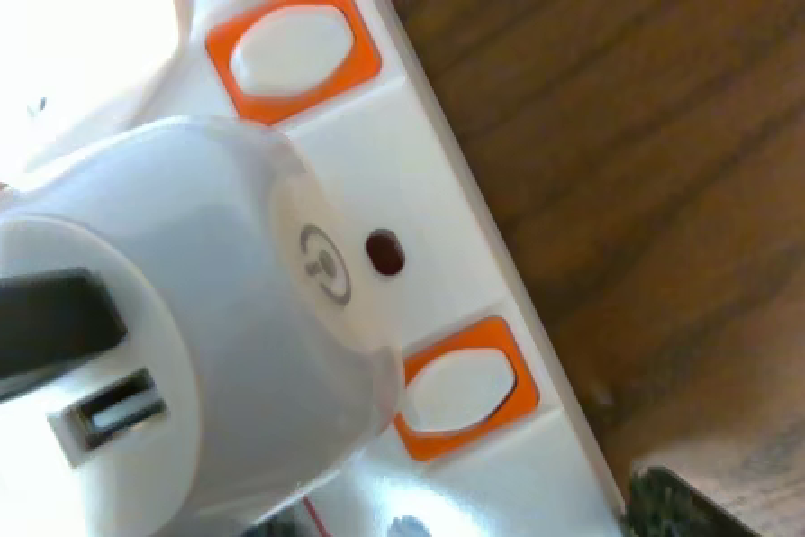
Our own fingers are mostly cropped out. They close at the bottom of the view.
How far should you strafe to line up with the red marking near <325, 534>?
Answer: Left by 1.6 centimeters.
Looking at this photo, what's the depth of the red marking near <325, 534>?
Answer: 9.4 centimeters.
